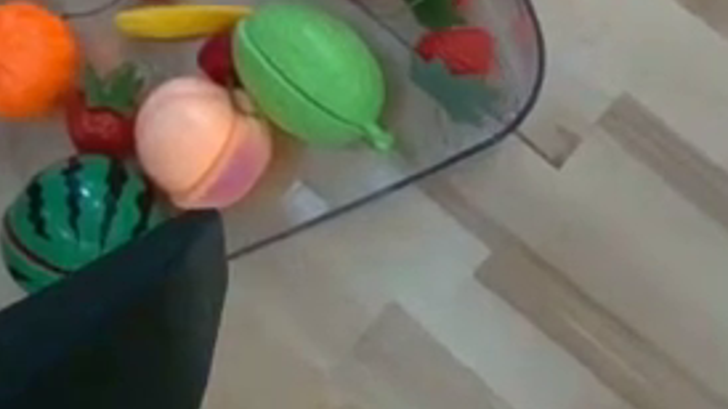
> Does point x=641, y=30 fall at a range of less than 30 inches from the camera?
yes
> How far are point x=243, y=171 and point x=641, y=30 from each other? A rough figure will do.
7 inches
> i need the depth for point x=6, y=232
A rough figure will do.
14 inches
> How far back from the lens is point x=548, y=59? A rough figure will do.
14 inches
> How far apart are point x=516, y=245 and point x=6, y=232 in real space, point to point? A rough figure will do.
8 inches
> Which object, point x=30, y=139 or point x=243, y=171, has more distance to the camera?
point x=30, y=139
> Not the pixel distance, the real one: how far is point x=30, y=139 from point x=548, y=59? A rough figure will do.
10 inches
